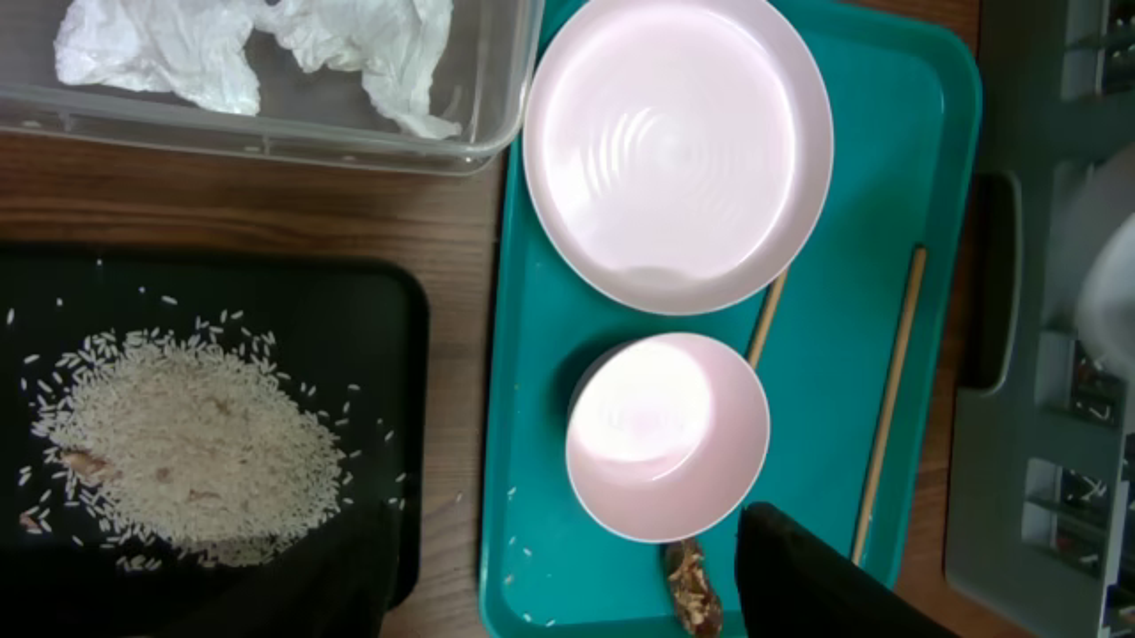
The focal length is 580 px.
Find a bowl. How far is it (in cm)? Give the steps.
Position in the image: (667, 426)
Opposite edges: (568, 437), (768, 437)
Size in the image = 768 - 568 = 200 px
True size ≈ 11.6 cm
Depth = focal length · true size / size in the image = 580 · 11.6 / 200 = 33.6 cm
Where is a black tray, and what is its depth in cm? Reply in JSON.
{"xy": [344, 312], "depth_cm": 30.9}
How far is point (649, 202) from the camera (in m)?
0.337
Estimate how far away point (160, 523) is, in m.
0.301
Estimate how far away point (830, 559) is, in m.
0.072
